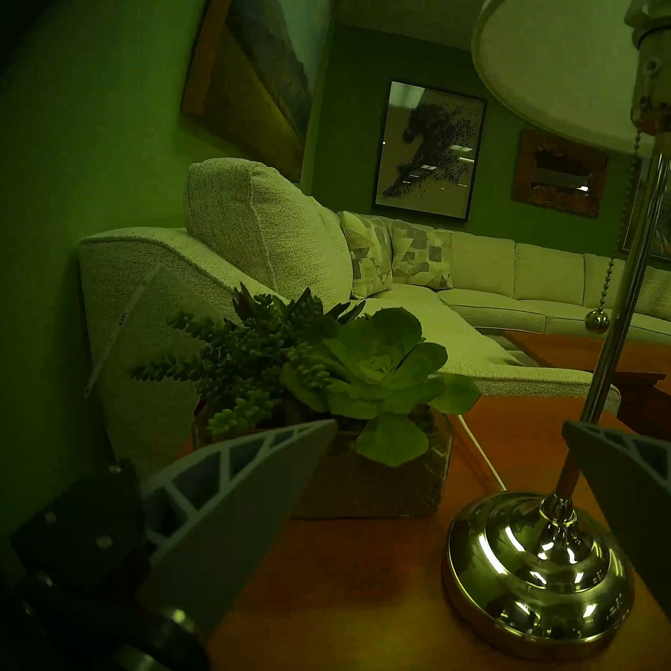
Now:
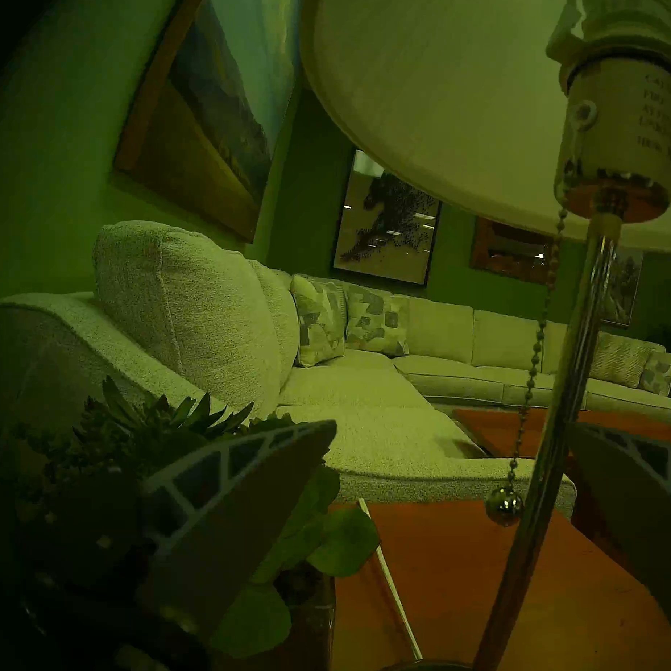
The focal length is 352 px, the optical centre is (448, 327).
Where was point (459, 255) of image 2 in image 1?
[501, 187]
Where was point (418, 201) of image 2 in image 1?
[458, 132]
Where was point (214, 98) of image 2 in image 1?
[263, 41]
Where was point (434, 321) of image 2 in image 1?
[477, 255]
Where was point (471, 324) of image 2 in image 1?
[513, 258]
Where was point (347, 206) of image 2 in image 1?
[384, 141]
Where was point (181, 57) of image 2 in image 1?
[235, 5]
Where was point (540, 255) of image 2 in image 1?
[583, 187]
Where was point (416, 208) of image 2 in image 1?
[456, 139]
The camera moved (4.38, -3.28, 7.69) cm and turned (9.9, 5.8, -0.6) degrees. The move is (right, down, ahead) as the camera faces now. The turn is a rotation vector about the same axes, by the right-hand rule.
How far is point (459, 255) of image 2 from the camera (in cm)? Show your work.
In image 1: (501, 187)
Lens distortion: small
Corrected for the turn = (501, 187) rotated by (-9.9, -5.8, 0.6) degrees = (464, 255)
Parallax in x = 464 - 459 = 5 px, too small to triangulate
Estimated depth ≈ 280.4 cm
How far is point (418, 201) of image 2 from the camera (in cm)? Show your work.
In image 1: (458, 132)
Lens distortion: small
Corrected for the turn = (458, 132) rotated by (-9.9, -5.8, 0.6) degrees = (424, 205)
Parallax in x = 424 - 418 = 6 px, too small to triangulate
Estimated depth ≈ 265.2 cm
